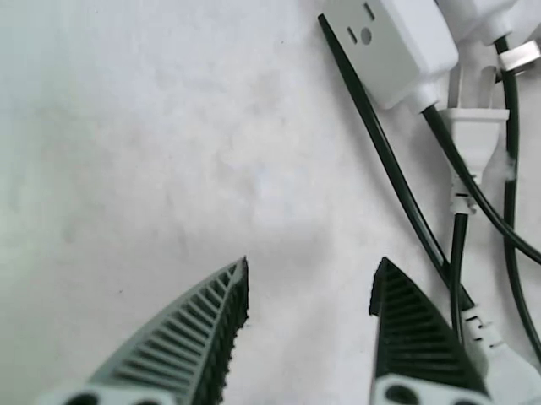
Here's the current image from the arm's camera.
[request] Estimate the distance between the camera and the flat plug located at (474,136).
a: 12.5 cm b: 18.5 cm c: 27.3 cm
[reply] a: 12.5 cm
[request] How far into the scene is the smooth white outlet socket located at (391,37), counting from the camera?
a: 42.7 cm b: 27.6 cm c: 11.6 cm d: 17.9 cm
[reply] c: 11.6 cm
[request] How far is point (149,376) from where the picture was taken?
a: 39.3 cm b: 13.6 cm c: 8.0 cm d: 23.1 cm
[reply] c: 8.0 cm
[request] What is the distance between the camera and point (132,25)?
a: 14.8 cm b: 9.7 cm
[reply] a: 14.8 cm
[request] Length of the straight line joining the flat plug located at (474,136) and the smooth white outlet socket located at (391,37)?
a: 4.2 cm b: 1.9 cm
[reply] a: 4.2 cm
